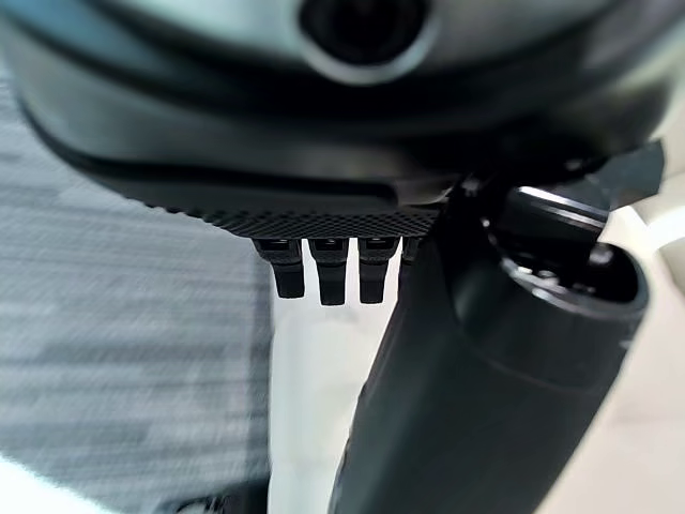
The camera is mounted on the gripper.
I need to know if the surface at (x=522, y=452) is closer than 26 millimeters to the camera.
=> nope
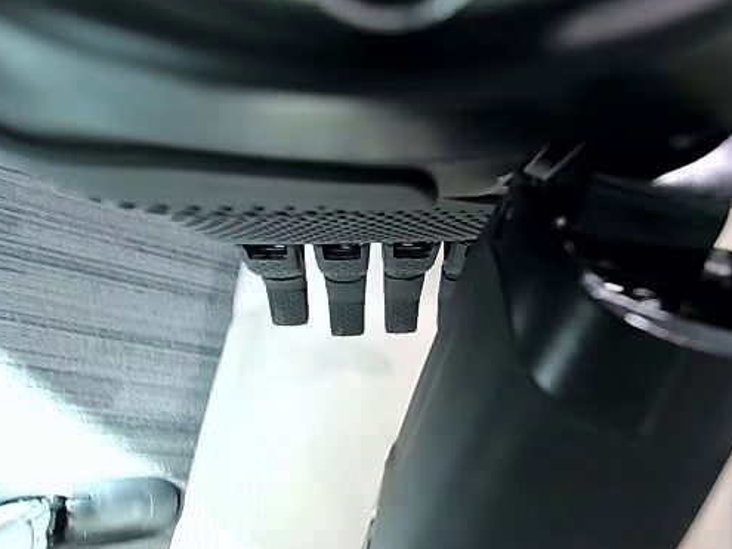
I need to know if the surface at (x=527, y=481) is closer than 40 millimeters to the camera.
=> nope
